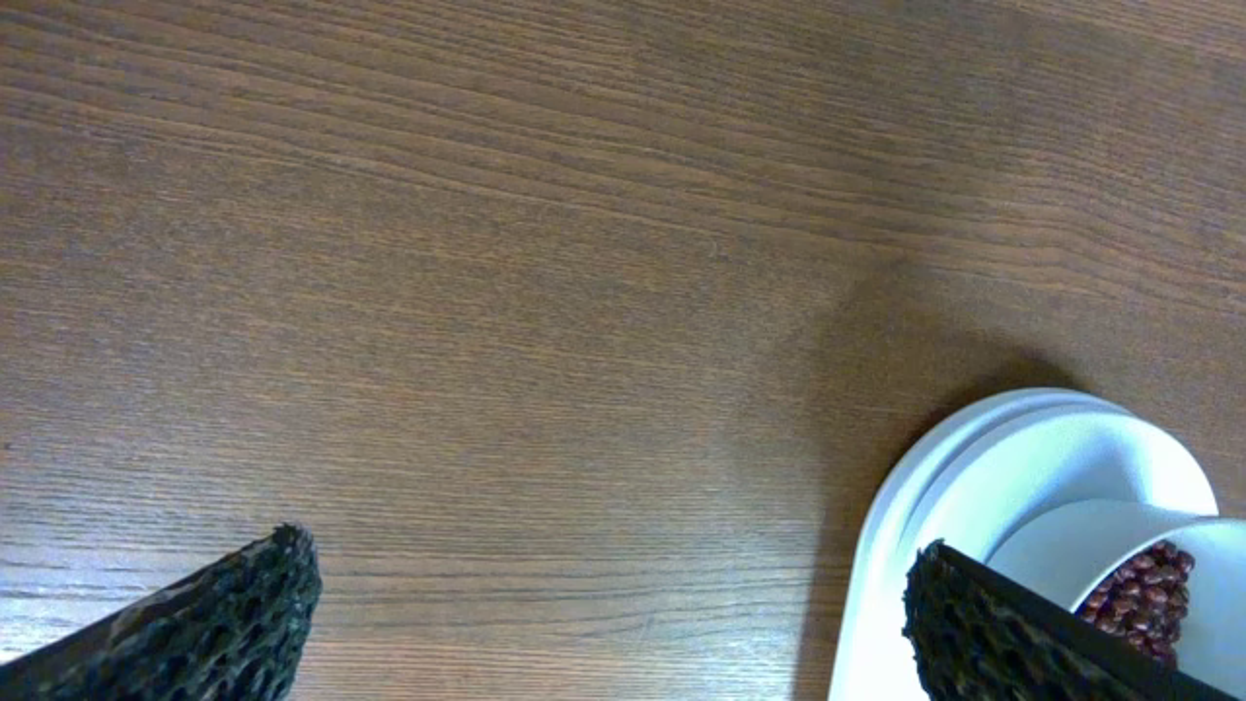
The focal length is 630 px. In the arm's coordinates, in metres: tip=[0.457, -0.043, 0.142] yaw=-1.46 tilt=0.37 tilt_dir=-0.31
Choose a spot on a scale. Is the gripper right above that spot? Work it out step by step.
Scale: pixel (916, 526)
Where the gripper would land: (559, 392)
Gap right in the image ≈ 0.133 m
Gap up in the image ≈ -0.048 m
Image right, in the arm's axes = (cos(yaw), sin(yaw)) = (cos(-1.46), sin(-1.46)) = (0.111, -0.994)
Image up, in the arm's axes = (-sin(yaw), cos(yaw)) = (0.994, 0.111)
Move = gap right · image right + gap up · image up = 0.133 · (0.111, -0.994) + (-0.048) · (0.994, 0.111) = (-0.033, -0.138) m
New position = tip + move = (0.457, -0.043) + (-0.033, -0.138) = (0.424, -0.181) m
Distance to move = √((-0.033)² + (-0.138)²) = 0.142 m
Lined up (within 0.02 m)? 0.142 ≥ 0.02, so no
